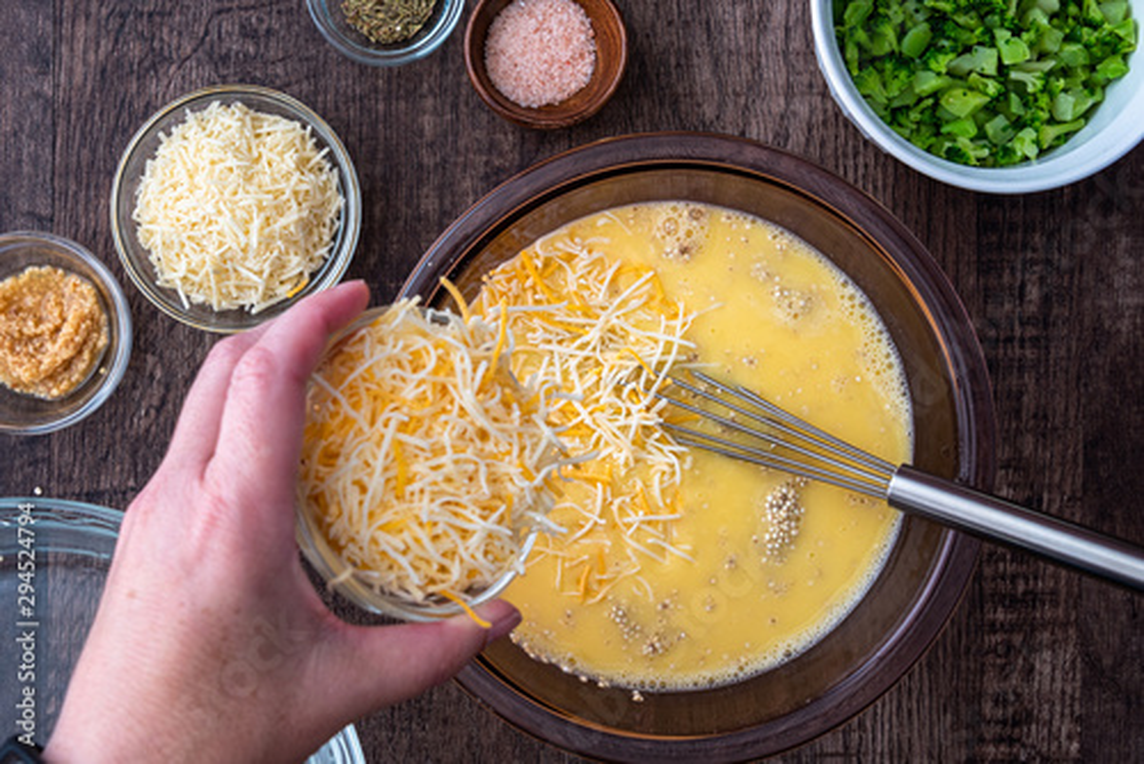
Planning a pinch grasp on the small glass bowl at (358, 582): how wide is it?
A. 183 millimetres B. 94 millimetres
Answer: B
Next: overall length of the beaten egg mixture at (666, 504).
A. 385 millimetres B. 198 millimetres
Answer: B
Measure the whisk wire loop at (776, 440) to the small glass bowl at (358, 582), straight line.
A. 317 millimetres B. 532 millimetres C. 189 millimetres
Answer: C
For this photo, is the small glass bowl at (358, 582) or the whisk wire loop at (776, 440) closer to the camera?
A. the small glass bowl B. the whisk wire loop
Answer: A
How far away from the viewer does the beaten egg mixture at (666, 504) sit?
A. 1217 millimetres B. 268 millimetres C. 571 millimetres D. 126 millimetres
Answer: C
